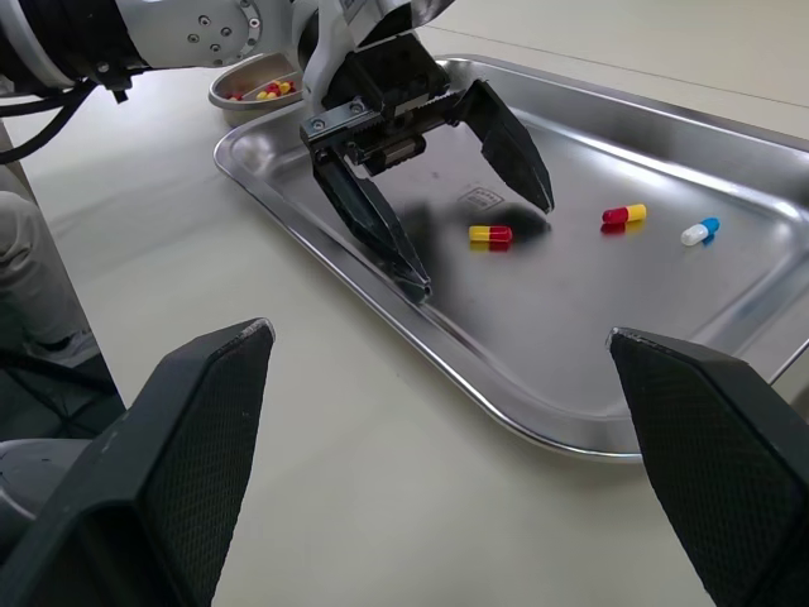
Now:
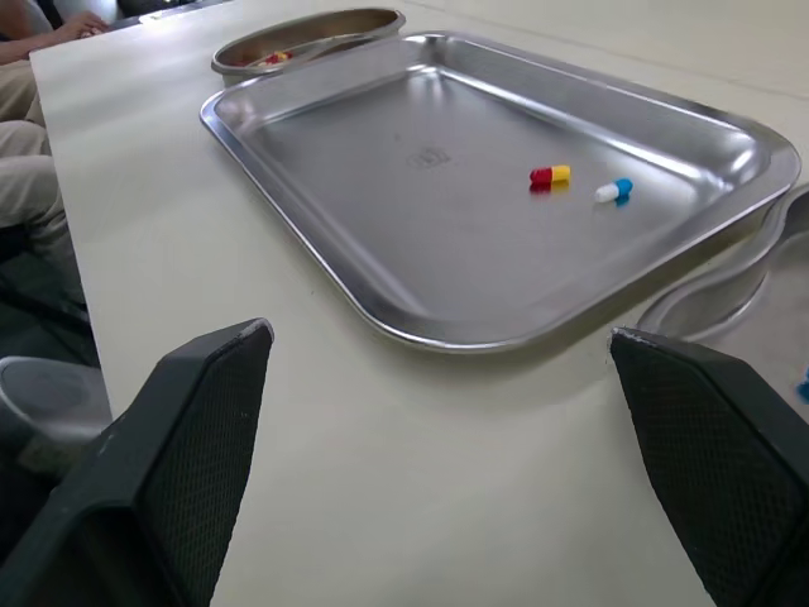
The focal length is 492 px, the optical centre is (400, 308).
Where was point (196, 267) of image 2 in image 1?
hidden
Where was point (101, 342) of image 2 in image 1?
hidden
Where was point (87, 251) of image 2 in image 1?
[107, 328]
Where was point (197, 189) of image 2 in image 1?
[223, 244]
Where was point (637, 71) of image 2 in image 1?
[677, 94]
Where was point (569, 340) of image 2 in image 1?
hidden
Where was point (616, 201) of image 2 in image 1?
[703, 242]
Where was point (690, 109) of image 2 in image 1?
[768, 139]
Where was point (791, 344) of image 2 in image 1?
out of view
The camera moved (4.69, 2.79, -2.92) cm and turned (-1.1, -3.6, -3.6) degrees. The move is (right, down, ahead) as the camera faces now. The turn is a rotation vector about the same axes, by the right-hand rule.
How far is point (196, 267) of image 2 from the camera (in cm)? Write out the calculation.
Same point in image 1: hidden, so can't triangulate
Depth ≈ 23.6 cm
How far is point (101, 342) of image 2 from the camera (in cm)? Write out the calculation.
Same point in image 1: hidden, so can't triangulate
Depth ≈ 20.8 cm
